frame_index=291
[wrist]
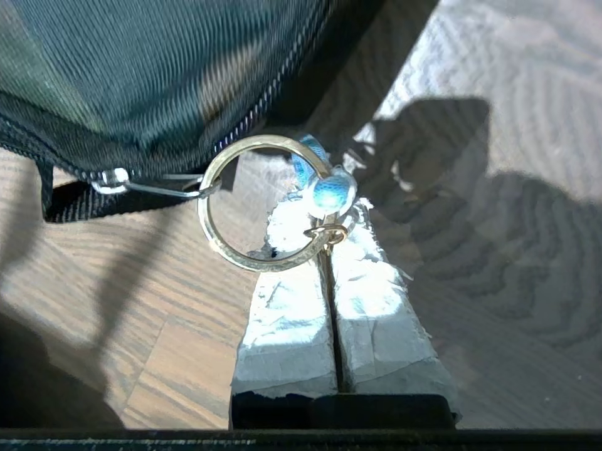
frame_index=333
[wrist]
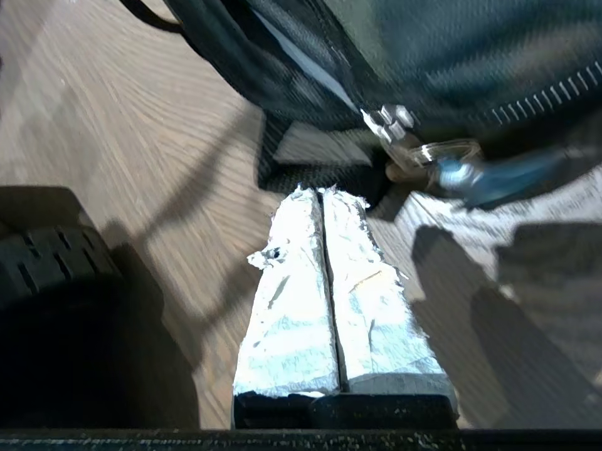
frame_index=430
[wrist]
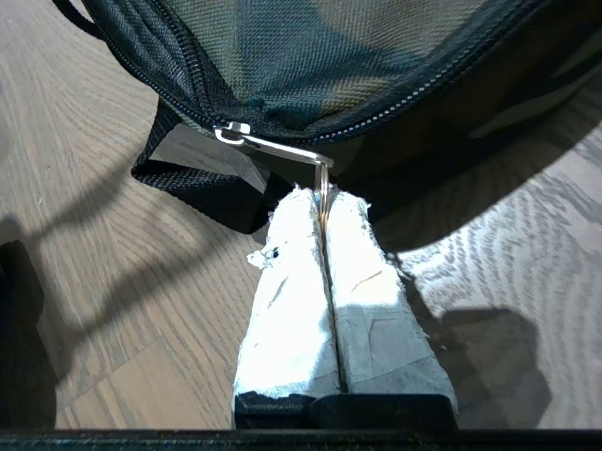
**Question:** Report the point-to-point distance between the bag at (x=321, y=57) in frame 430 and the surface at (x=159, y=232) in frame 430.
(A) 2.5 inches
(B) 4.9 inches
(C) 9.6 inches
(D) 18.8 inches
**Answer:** C

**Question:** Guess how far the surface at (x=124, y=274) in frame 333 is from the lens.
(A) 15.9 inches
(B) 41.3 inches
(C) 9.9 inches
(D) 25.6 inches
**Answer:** A

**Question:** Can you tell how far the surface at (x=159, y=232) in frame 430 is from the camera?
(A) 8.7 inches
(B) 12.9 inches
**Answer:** B

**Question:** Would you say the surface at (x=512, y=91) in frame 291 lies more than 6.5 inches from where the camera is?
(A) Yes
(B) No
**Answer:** A

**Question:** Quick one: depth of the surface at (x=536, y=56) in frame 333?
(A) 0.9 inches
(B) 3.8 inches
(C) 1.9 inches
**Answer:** B

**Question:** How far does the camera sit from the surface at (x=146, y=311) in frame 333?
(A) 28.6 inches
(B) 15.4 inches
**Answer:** B

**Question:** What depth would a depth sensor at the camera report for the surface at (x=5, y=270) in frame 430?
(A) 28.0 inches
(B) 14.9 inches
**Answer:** B

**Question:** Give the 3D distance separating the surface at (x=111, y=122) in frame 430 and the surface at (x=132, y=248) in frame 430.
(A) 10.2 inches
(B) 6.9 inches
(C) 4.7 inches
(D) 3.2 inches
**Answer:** C

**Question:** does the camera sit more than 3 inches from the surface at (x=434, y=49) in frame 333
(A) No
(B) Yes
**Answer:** B

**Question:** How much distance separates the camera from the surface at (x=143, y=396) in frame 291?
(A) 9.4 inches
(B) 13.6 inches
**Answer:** B

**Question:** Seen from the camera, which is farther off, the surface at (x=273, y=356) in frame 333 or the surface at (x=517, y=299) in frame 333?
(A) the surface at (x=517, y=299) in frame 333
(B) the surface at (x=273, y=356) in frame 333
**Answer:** A

